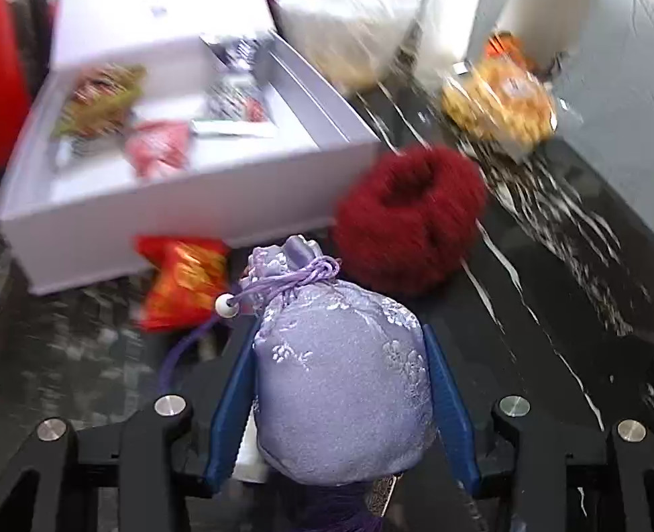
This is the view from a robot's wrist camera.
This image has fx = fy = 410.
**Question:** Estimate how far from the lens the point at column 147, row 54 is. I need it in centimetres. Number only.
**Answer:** 32.0

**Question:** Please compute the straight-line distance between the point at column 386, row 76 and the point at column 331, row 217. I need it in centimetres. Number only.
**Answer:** 25.7

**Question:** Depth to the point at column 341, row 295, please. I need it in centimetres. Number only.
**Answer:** 10.5

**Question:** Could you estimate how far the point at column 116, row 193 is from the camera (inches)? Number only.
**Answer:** 7.3

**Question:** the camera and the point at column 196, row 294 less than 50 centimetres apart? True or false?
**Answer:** True.

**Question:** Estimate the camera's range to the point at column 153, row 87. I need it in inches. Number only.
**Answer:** 13.6

